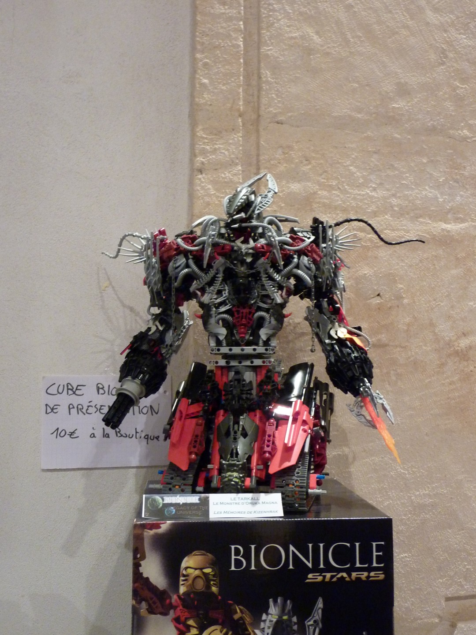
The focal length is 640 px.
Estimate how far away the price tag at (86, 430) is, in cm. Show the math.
Opposite edges: (41, 412), (170, 412)
Actual span ≈ 21.3 cm
Span in the image = 170 - 41 = 129 px
Depth = focal length · actual span / span in the image = 640 · 21.3 / 129 = 105.7 cm
